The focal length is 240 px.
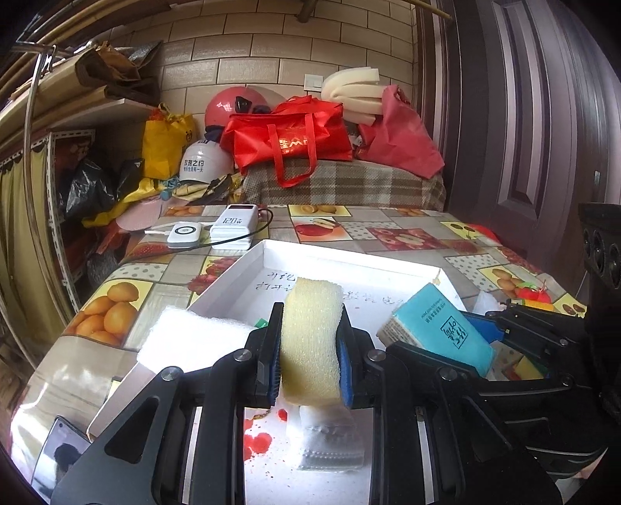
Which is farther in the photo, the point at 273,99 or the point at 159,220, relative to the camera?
the point at 273,99

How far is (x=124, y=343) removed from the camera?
0.173m

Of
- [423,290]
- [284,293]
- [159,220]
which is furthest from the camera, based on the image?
[159,220]

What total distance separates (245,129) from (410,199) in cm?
60.6

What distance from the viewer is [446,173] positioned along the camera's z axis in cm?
81.9

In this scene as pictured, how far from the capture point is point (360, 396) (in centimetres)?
6.7

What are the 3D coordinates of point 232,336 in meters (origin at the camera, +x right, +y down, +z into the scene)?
(-0.042, 0.046, 0.126)

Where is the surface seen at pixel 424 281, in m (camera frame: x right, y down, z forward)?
(0.156, 0.035, 0.289)

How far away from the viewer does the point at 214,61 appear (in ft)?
2.468

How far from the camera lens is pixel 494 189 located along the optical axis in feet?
2.429

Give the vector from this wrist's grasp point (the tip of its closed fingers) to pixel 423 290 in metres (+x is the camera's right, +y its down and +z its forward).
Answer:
(0.072, -0.012, 0.005)

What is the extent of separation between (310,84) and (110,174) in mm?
924

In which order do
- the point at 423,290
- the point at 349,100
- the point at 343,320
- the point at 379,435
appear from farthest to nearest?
1. the point at 349,100
2. the point at 423,290
3. the point at 343,320
4. the point at 379,435

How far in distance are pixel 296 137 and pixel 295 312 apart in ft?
2.240

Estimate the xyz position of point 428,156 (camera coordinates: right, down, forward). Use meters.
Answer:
(0.424, -0.344, 0.711)

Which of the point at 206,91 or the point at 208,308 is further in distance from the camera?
the point at 206,91

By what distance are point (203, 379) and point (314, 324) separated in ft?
0.161

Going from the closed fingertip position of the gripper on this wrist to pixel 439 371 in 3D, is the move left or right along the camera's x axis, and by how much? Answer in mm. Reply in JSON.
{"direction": "right", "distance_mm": 47}

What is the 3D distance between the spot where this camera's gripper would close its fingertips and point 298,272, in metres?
0.195

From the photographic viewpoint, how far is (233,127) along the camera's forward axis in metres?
0.650

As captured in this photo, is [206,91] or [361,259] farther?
[206,91]

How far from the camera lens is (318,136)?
0.664 m

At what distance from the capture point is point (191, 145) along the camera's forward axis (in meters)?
0.744

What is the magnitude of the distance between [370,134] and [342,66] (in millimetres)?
436

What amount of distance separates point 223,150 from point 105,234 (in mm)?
571

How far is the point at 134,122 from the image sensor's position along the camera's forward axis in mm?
731

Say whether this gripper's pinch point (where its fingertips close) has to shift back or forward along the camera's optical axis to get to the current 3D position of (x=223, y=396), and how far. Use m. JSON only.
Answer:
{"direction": "back", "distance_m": 0.072}
